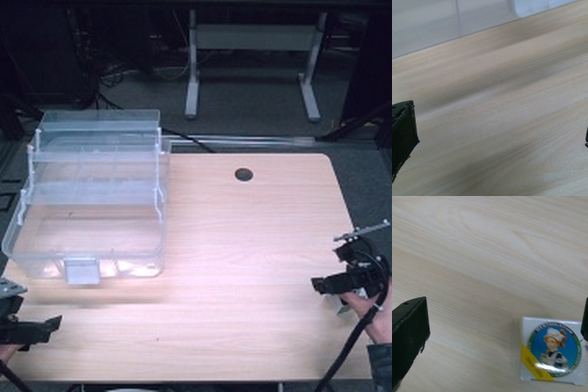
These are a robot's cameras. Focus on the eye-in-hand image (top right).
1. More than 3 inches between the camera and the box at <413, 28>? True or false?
True
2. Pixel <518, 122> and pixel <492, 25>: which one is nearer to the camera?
Pixel <518, 122>
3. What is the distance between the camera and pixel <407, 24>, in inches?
6.8 inches
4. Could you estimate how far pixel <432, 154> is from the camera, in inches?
5.3 inches
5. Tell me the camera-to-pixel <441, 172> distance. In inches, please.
5.1 inches
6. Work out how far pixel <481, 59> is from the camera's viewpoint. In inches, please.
6.5 inches
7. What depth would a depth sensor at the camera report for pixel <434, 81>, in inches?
6.1 inches
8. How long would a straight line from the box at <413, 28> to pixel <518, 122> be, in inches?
5.3 inches
